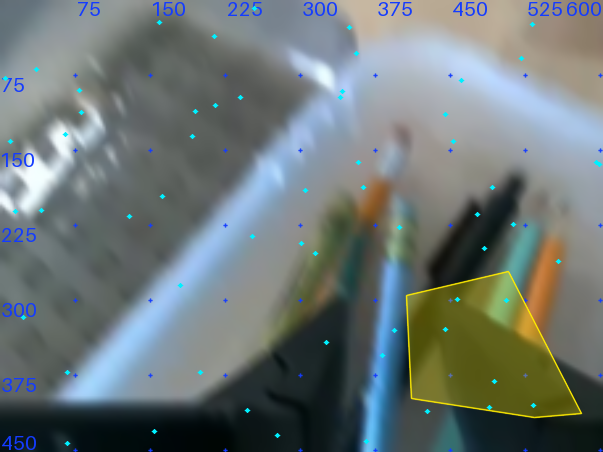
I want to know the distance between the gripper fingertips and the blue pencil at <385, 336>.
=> 7mm
